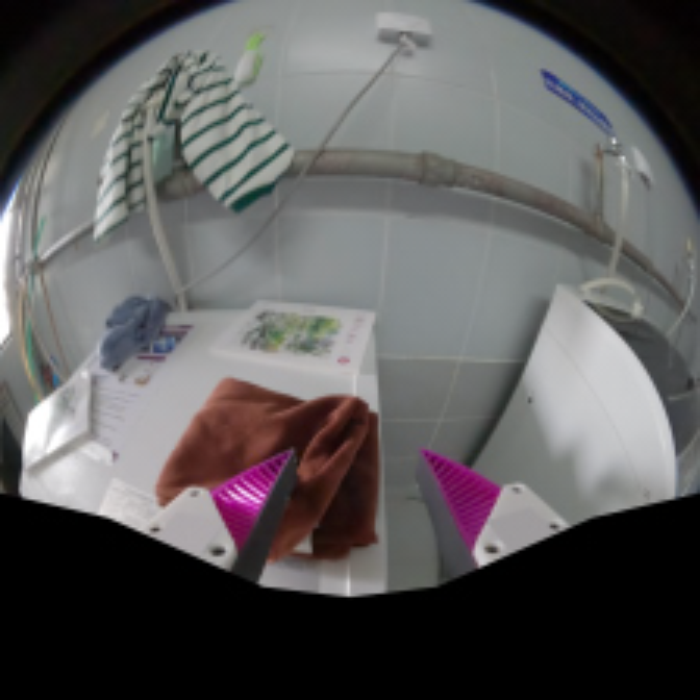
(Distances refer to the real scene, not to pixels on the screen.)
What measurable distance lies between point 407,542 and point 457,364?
68.4cm

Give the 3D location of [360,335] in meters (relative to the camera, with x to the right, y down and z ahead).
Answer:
(0.016, -0.020, 0.422)

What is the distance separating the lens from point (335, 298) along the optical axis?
52.7 cm

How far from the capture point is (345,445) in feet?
0.747

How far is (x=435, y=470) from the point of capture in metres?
0.122

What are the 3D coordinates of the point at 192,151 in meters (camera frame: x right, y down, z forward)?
(-0.196, -0.245, 0.223)

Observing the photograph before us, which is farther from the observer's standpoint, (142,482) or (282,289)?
(282,289)

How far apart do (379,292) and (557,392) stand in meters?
0.393

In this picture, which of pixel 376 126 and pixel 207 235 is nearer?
pixel 376 126

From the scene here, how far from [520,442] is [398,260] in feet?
1.529

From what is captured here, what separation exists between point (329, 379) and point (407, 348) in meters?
0.287

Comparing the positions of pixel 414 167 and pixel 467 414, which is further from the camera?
pixel 467 414

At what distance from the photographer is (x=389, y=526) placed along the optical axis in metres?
0.844

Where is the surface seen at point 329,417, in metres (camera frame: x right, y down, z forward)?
(-0.019, 0.062, 0.243)

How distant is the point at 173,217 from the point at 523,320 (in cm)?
80.0

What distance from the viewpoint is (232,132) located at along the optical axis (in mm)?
243

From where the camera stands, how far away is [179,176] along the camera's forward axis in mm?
310

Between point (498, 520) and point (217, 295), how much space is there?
1.944 feet

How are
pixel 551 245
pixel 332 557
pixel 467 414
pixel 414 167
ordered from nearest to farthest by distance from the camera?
1. pixel 332 557
2. pixel 414 167
3. pixel 551 245
4. pixel 467 414

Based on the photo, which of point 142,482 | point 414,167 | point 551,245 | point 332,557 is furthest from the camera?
point 551,245

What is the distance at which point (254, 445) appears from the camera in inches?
8.73

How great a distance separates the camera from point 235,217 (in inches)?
17.26

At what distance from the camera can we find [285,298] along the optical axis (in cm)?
53.0
